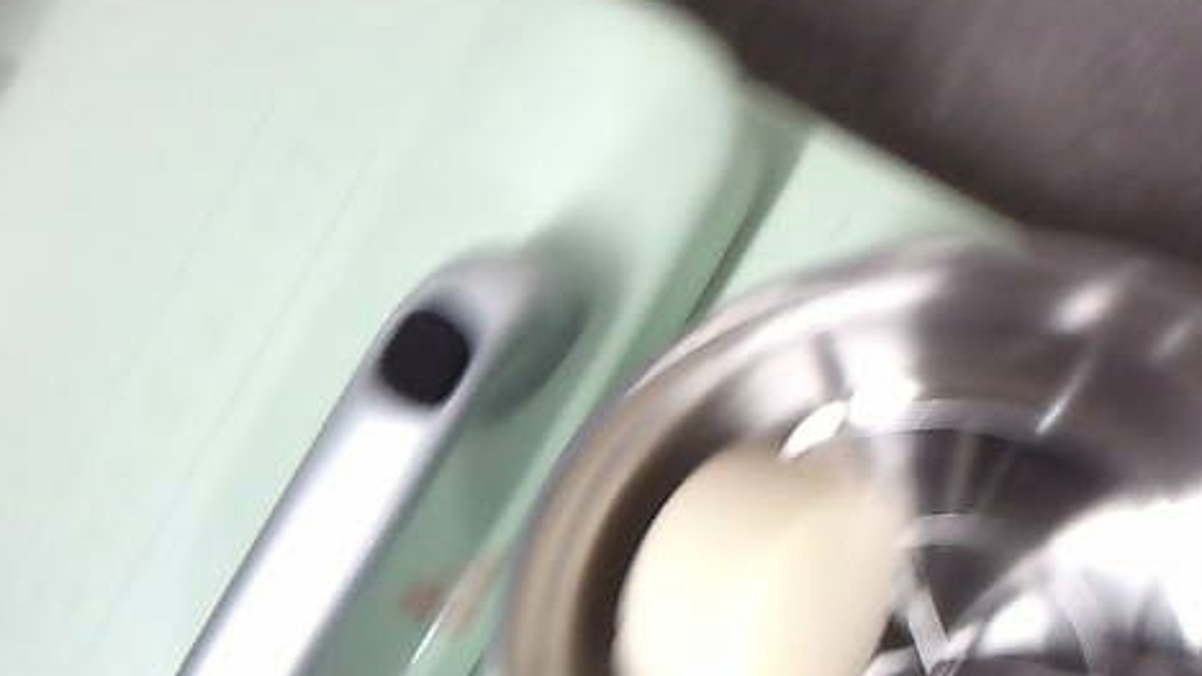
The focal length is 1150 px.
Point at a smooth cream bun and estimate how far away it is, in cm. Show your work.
Position in the image: (753, 615)
Endpoints: (635, 557), (871, 653)
Span in the image = sqrt((871 - 635)^2 + (653 - 557)^2) = 255 px
Actual span: about 4.7 cm
Depth = focal length * actual span / span in the image = 1150 * 4.7 / 255 = 21.2 cm
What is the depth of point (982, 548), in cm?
23.3
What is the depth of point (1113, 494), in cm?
21.5
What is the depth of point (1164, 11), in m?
0.31
